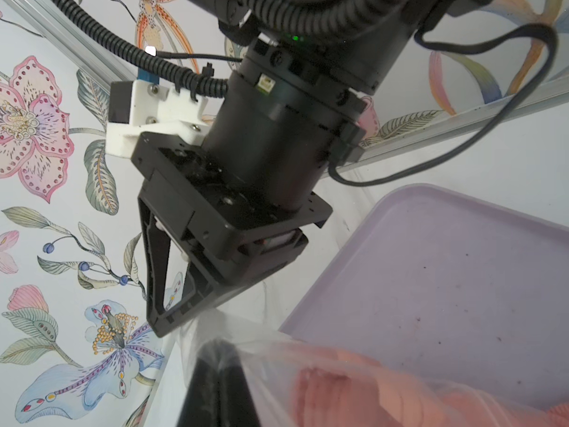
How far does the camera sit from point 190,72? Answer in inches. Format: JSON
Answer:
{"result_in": 5.7}
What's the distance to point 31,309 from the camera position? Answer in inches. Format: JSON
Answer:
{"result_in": 12.8}
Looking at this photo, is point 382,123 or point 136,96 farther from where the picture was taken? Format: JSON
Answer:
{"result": "point 382,123"}
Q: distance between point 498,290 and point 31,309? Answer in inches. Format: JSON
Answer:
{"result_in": 17.0}
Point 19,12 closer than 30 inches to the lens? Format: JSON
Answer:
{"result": true}
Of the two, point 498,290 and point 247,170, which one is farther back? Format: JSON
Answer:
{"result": "point 498,290"}
